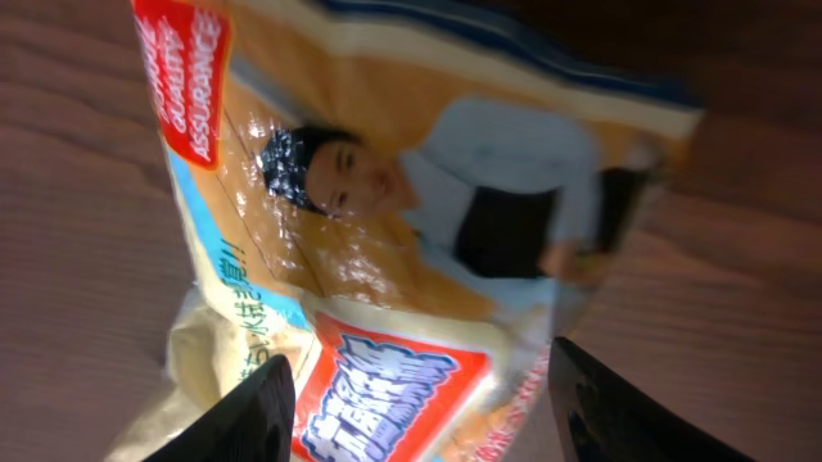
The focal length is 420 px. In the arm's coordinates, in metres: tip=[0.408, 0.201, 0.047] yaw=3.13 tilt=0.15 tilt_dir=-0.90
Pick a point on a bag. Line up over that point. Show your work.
Bag: at (418, 162)
Going straight down, the gripper lands at: (407, 372)
Error right in the picture ≈ 0.002 m
Error up in the picture ≈ 0.051 m
Picture right, in the arm's axes = (cos(yaw), sin(yaw)) = (cos(3.13), sin(3.13)) = (-1.000, 0.012)
Picture up, in the arm's axes = (-sin(yaw), cos(yaw)) = (-0.012, -1.000)
Move = error right × picture right + error up × picture up = 0.002 × (-1.000, 0.012) + 0.051 × (-0.012, -1.000) = (-0.003, -0.051) m
Goal = tip + move = (0.408, 0.201) + (-0.003, -0.051) = (0.405, 0.150) m
Length of the move = √((-0.003)² + (-0.051)²) = 0.051 m
Lined up already (within 0.02 m)? 0.051 ≥ 0.02, so no
